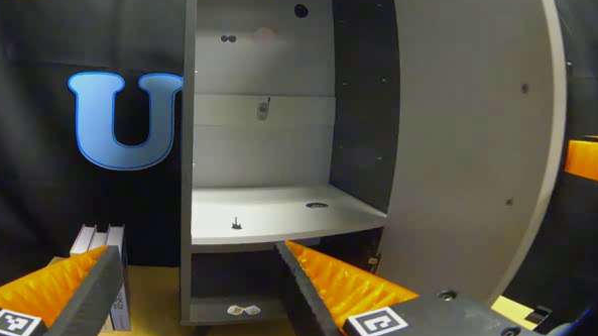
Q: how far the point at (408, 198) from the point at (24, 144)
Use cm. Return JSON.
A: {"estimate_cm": 89.3}
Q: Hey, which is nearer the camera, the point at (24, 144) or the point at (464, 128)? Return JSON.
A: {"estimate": "point at (464, 128)"}
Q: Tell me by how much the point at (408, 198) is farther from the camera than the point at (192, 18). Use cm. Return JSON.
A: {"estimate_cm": 15.2}
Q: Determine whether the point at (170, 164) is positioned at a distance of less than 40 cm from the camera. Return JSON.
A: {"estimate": false}
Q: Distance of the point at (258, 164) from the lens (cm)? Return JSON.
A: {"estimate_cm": 75.9}
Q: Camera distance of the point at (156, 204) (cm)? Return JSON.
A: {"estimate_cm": 82.4}
